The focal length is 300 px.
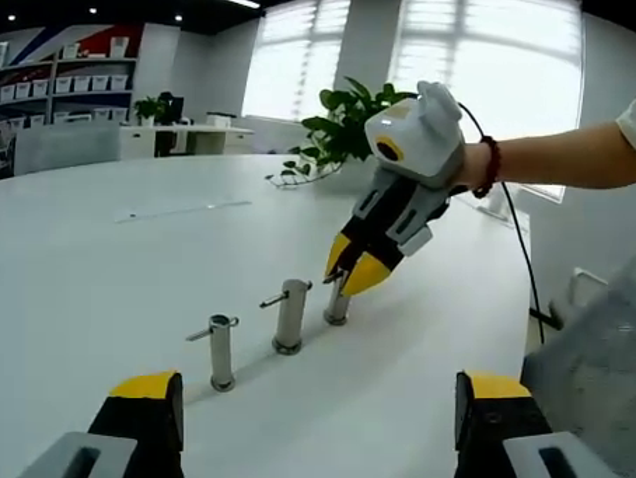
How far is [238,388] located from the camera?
0.196 meters

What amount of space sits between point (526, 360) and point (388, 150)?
293 mm

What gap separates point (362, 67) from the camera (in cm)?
260.0

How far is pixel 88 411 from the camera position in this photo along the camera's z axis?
0.436 feet

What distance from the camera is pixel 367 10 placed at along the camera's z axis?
240.7 centimetres

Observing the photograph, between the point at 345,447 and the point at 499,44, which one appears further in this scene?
the point at 499,44

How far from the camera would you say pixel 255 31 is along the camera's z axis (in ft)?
12.093

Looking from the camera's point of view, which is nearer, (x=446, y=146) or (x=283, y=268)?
(x=446, y=146)

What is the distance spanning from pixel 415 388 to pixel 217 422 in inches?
6.41

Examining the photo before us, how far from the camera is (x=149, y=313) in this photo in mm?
247

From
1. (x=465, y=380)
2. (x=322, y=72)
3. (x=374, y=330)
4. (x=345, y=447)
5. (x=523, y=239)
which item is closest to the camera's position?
(x=465, y=380)

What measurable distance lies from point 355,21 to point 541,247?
2.816 meters

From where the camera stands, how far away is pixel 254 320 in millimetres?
276

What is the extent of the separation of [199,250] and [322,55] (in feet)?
11.187

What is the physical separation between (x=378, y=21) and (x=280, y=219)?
2898 millimetres

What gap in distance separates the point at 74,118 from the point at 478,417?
5211mm

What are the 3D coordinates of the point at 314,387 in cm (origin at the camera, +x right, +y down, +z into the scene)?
(-0.2, 11.6, 21.3)

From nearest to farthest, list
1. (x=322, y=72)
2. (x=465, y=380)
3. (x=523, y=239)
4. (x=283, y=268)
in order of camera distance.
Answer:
(x=465, y=380), (x=283, y=268), (x=523, y=239), (x=322, y=72)

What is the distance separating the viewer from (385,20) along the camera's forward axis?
2.308m

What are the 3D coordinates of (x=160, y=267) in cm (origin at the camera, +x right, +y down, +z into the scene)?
(-19.3, 3.3, 32.6)

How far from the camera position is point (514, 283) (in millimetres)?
478

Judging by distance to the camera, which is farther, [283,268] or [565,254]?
[565,254]

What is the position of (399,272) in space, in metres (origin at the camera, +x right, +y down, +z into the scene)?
(0.124, 0.050, 0.434)
